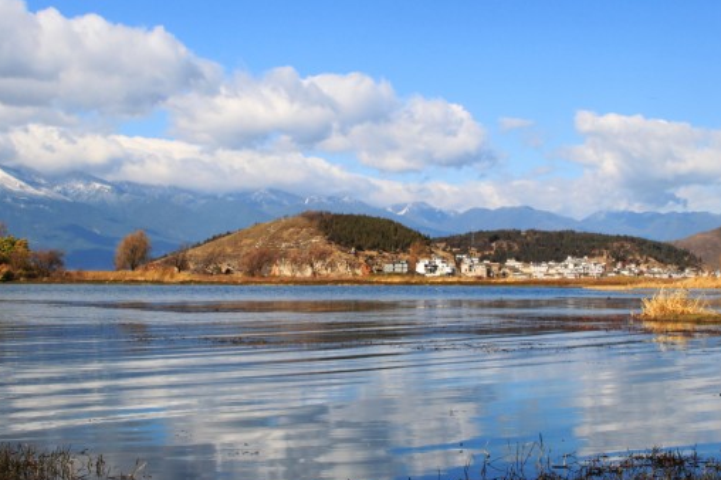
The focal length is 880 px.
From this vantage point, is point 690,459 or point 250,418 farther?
point 250,418

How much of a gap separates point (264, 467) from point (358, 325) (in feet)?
117

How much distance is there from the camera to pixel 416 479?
1232 centimetres

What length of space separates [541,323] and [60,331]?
2680 centimetres

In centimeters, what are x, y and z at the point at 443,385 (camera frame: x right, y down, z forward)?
(218, 382, 2294)

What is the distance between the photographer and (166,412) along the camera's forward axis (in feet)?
60.3

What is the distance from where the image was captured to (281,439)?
50.3ft

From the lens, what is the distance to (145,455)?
14.0 metres

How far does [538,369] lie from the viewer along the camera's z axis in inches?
1047

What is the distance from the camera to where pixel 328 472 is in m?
12.8

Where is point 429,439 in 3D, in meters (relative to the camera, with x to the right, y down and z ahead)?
(1.21, 3.50, 15.31)

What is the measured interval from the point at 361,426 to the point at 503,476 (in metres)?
4.80

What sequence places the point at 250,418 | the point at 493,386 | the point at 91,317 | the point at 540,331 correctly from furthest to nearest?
the point at 91,317 → the point at 540,331 → the point at 493,386 → the point at 250,418

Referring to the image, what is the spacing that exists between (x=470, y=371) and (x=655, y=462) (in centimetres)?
1345

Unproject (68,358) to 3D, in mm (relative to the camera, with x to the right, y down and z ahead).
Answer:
(-9809, 4007, 29952)

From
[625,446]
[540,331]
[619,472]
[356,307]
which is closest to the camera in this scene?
[619,472]

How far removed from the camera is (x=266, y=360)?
29.7 meters

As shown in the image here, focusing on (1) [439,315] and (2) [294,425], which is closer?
(2) [294,425]

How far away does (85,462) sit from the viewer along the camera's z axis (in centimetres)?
1332

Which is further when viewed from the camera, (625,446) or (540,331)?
(540,331)

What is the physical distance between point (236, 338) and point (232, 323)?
41.0ft

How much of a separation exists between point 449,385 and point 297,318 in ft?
107

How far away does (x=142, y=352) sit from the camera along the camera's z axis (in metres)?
32.2
